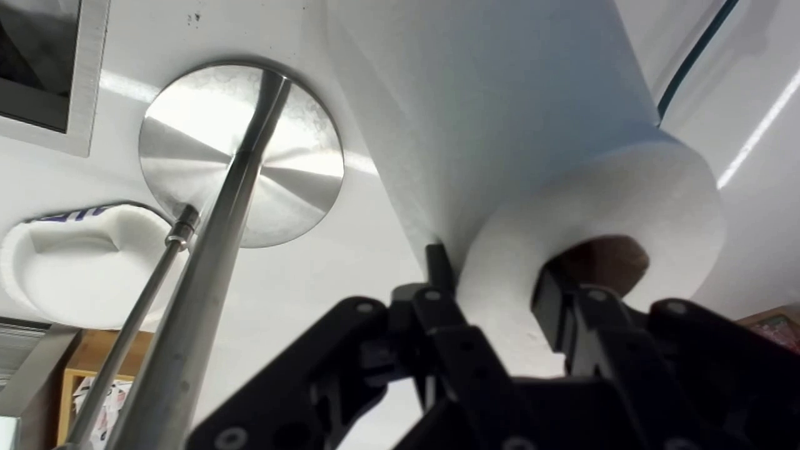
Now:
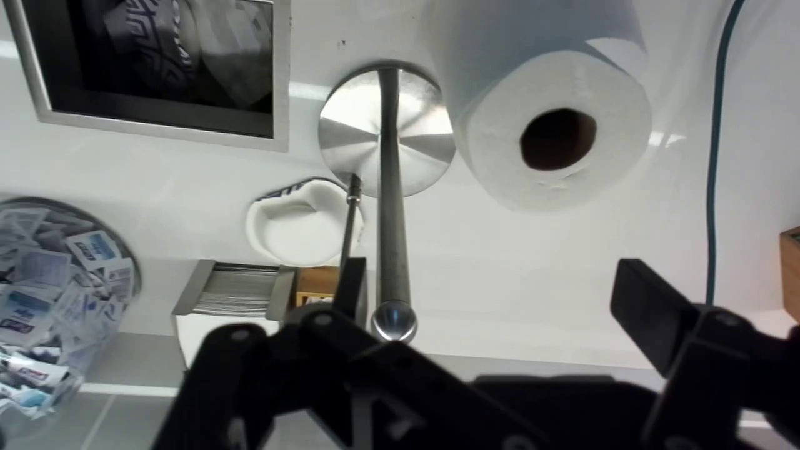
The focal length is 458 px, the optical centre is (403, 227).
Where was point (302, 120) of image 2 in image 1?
[116, 115]
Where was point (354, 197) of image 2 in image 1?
[177, 238]
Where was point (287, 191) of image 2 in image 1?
[78, 215]
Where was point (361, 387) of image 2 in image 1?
on the gripper
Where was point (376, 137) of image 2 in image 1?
[227, 158]
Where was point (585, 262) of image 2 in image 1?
hidden
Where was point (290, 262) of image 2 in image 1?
[64, 320]
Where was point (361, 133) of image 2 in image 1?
[205, 148]
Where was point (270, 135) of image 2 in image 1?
[61, 128]
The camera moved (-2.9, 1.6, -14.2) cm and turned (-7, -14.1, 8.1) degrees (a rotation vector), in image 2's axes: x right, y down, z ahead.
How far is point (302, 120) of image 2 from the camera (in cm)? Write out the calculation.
In image 1: (116, 115)
Lens distortion: small
Corrected for the turn = (116, 115) rotated by (7, 14.1, -8.1) degrees = (233, 101)
Parallax in x = 233 - 302 = -69 px
Pixels from centre = 233 - 403 = -170 px
Depth = (focal length * move right - pixels from centre * move ahead) / parallax = (458 * (-2.9) - (-170) * (-14.2)) / (-69) = (-1328.2 - 2414) / (-69) = -3742.2 / (-69) = 54.2 cm
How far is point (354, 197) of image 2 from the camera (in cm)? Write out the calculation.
In image 1: (177, 238)
Lens distortion: small
Corrected for the turn = (177, 238) rotated by (7, 14.1, -8.1) degrees = (304, 205)
Parallax in x = 304 - 354 = -50 px
Pixels from centre = 304 - 403 = -99 px
Depth = (focal length * move right - pixels from centre * move ahead) / parallax = (458 * (-2.9) - (-99) * (-14.2)) / (-50) = (-1328.2 - 1405.8) / (-50) = -2734 / (-50) = 54.7 cm
